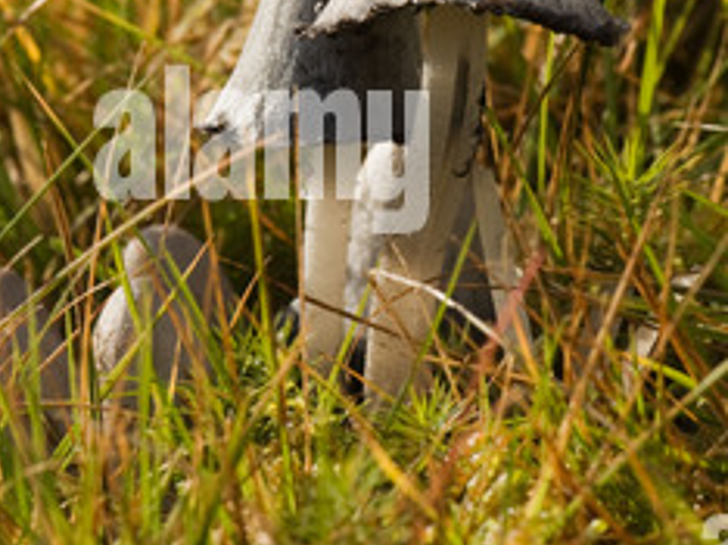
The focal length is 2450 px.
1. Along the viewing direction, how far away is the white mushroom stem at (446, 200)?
45.6 cm
